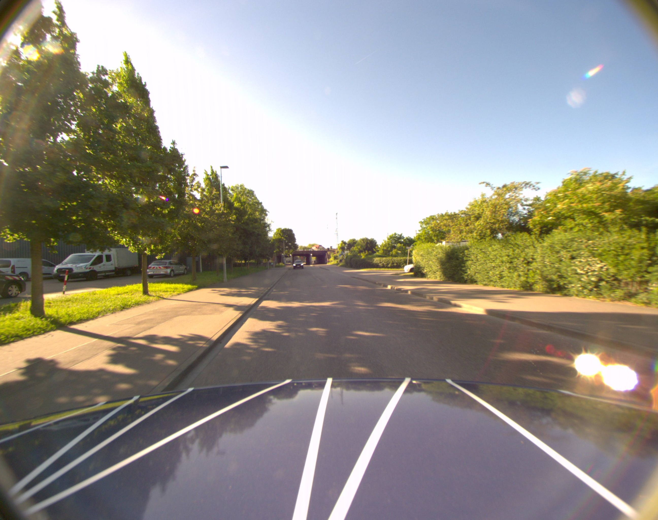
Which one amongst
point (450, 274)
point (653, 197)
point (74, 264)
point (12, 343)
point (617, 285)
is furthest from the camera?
point (74, 264)

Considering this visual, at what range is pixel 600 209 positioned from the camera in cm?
679

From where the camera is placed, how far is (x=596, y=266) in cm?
680

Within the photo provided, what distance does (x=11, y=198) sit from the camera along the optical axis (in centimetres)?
448

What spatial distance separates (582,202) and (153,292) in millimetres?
17430

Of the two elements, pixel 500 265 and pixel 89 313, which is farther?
pixel 500 265

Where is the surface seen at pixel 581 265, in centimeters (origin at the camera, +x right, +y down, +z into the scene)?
(773, 10, 711)

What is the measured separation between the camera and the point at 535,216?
26.5ft

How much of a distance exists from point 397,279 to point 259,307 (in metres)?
9.53

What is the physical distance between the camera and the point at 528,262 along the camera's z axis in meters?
8.93

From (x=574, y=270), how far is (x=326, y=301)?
8227 millimetres

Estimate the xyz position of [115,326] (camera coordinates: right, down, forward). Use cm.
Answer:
(-563, 167, 607)

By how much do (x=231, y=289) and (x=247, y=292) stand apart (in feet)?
6.22

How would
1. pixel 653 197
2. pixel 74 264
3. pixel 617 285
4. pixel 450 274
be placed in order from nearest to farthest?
1. pixel 617 285
2. pixel 653 197
3. pixel 450 274
4. pixel 74 264

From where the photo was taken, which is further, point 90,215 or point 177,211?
point 177,211

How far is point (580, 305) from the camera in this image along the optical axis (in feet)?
20.3

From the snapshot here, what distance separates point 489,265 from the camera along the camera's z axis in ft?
34.0

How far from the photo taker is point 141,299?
9738 mm

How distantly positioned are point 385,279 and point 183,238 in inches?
487

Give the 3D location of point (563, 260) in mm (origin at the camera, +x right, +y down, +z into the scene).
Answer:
(7751, -53, 7693)

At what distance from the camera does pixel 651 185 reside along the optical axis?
677 cm

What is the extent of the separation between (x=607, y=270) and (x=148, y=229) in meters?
12.7

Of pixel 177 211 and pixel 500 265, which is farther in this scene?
pixel 500 265
